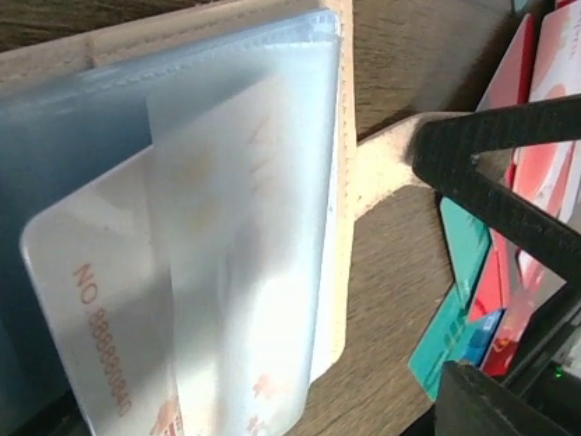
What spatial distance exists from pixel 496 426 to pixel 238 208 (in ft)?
0.174

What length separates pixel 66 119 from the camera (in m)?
0.068

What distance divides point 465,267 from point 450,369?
14.6 centimetres

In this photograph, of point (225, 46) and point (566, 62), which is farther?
point (566, 62)

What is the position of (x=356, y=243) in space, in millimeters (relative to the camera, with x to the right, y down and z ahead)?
(18, 7, 154)

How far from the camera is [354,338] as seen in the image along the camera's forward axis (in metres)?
0.173

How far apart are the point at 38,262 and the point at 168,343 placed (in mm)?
32

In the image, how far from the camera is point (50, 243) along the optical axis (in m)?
0.065

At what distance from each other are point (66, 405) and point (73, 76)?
44 mm

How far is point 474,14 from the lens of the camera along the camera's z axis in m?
0.162

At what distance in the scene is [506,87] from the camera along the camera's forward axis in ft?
0.621

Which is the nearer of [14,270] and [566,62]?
[14,270]

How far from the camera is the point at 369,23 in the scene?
4.84 inches

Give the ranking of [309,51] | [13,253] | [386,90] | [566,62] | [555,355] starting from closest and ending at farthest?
[13,253], [309,51], [386,90], [566,62], [555,355]

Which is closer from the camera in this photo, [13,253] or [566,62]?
[13,253]

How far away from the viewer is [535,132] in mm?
135

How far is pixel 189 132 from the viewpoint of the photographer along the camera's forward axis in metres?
0.084

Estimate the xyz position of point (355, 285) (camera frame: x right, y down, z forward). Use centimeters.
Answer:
(1.9, 2.0, 16.1)

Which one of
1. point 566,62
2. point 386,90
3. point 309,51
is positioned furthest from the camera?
point 566,62

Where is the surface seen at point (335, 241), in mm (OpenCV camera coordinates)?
(11, 5, 133)

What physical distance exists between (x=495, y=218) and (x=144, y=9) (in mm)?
104

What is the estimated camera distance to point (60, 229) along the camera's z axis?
0.066 meters

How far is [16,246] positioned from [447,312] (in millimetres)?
196
